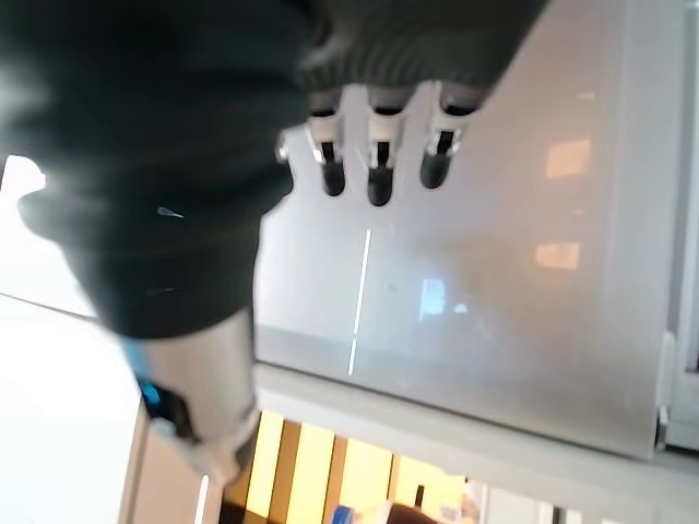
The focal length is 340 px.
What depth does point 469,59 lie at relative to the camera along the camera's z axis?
0.072 metres

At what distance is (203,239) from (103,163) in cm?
1.6

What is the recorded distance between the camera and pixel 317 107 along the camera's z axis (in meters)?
0.134

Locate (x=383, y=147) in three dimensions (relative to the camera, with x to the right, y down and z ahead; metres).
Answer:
(0.025, -0.065, 0.171)

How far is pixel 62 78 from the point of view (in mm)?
39

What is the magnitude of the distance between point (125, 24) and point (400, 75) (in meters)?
0.052

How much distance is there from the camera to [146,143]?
45mm

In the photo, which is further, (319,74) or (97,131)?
(319,74)

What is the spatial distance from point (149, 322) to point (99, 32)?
0.043 meters

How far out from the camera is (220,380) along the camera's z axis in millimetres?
75

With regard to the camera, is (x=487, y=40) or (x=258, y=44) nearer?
(x=258, y=44)

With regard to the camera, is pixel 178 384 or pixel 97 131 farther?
pixel 178 384

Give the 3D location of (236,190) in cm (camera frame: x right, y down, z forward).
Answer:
(-1.5, -1.4, 5.4)

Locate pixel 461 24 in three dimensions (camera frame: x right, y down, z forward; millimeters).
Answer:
(24, -47, 63)

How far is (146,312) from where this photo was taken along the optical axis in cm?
6.1

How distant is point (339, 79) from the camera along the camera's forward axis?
68 mm

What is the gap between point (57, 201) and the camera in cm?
5.0

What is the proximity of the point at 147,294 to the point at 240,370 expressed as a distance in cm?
2.9

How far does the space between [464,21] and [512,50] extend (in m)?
0.019

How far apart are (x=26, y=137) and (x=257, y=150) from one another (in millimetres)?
29

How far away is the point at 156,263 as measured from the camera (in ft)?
0.182
